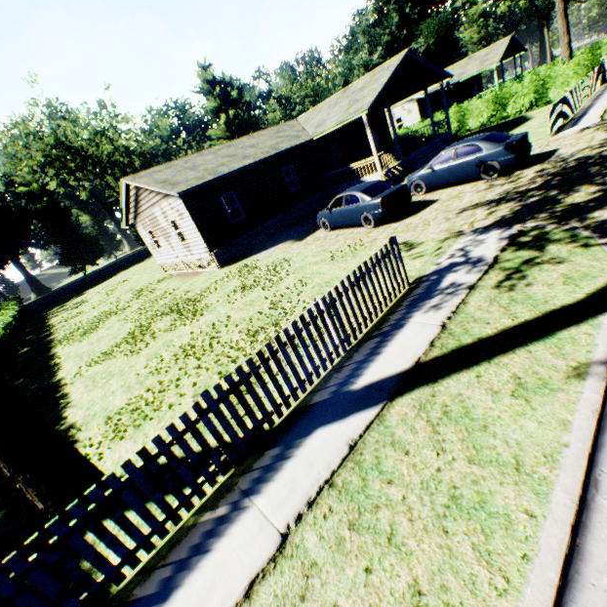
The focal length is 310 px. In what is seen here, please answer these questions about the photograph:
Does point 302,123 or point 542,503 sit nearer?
point 542,503

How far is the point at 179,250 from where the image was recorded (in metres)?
20.4

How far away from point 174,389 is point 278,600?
5466 millimetres

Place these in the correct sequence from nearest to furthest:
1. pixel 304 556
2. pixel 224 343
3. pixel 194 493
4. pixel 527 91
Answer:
pixel 304 556 → pixel 194 493 → pixel 224 343 → pixel 527 91

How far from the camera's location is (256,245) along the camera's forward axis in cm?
2026

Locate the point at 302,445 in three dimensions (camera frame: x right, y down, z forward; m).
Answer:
(-0.02, 1.99, 4.40)

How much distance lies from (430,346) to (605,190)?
6.80m

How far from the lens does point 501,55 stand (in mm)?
36980

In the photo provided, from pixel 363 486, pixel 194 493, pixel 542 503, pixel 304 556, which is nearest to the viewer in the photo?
pixel 542 503

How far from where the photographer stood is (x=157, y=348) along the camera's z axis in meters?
10.5

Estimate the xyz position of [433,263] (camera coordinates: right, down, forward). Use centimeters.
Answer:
(322, -101, 775)

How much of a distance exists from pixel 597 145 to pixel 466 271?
29.1 feet

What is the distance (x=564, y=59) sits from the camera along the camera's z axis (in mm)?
21257

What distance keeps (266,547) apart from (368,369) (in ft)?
9.32

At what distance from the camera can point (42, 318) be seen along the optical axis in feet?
106

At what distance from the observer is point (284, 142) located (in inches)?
788

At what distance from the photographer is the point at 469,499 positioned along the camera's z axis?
304cm

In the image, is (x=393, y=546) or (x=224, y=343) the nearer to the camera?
(x=393, y=546)

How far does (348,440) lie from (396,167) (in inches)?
774

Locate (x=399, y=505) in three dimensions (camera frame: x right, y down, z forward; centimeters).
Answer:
(99, 207, 323)

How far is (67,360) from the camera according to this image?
1371 centimetres

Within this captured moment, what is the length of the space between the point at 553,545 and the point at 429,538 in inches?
37.1

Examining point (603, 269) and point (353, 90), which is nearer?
point (603, 269)
